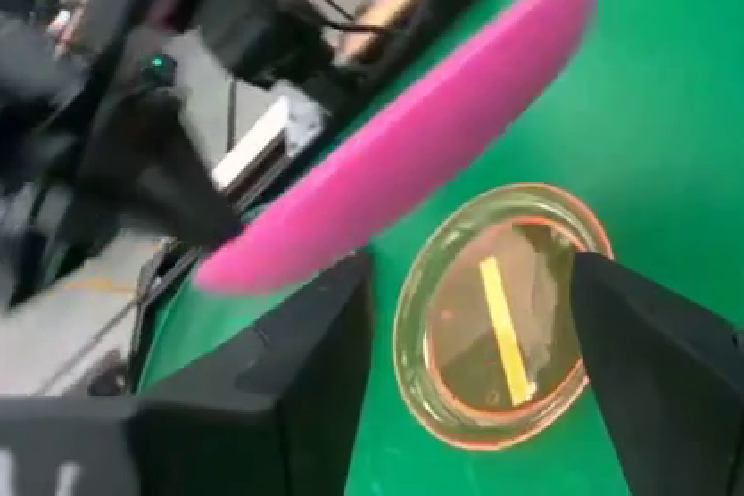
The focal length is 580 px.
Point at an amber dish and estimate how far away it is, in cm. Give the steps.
Position in the image: (500, 320)
Edges: (472, 447), (522, 187)
Span in pixels = √((522 − 472)² + (447 − 187)²) = 265 px
Real span ≈ 15.1 cm
Depth = focal length × real span / span in pixels = 580 × 15.1 / 265 = 33.0 cm
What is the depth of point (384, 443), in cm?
35.5
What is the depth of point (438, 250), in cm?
38.7
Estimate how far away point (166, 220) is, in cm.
24.8
